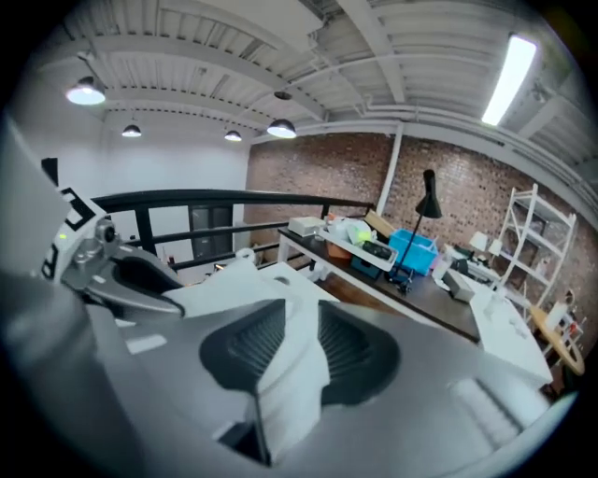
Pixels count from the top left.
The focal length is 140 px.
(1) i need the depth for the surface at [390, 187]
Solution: around 2.24 m
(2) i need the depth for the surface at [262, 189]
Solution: around 5.11 m
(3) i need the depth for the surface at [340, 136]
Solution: around 2.75 m
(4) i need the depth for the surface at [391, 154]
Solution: around 2.13 m
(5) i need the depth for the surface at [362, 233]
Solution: around 0.63 m
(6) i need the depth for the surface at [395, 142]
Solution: around 1.91 m
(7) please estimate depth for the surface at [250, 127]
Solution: around 4.88 m
